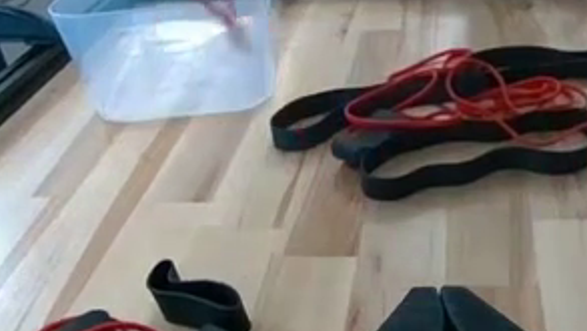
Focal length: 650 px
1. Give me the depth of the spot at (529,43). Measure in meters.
Estimated at 0.496 m.
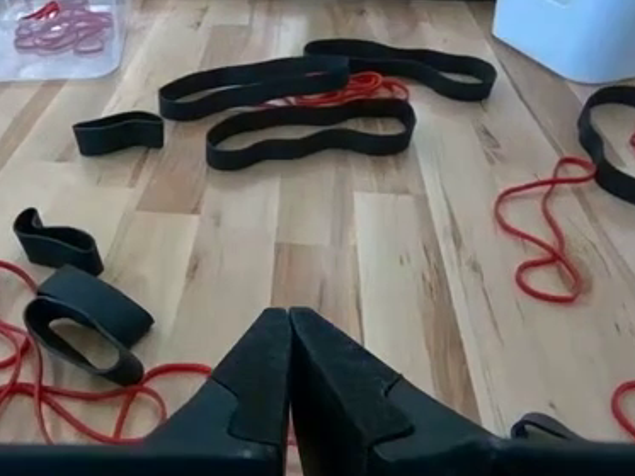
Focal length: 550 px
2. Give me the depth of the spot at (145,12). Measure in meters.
Estimated at 0.531 m.
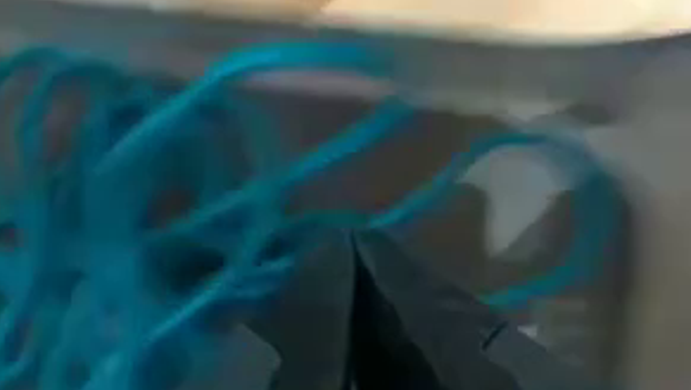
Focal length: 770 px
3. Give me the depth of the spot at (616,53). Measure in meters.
Estimated at 0.147 m.
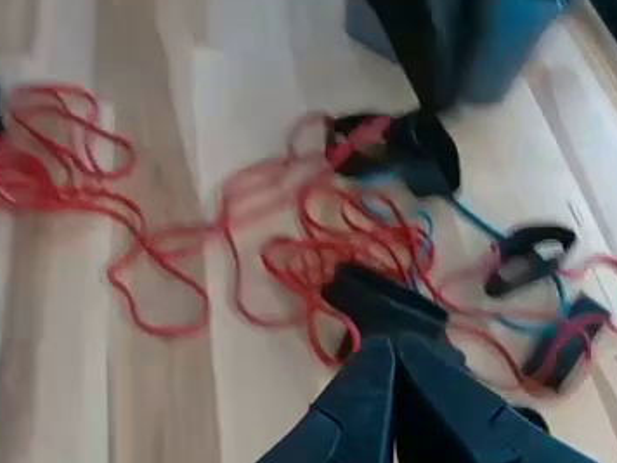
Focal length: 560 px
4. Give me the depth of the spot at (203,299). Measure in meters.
Estimated at 0.262 m.
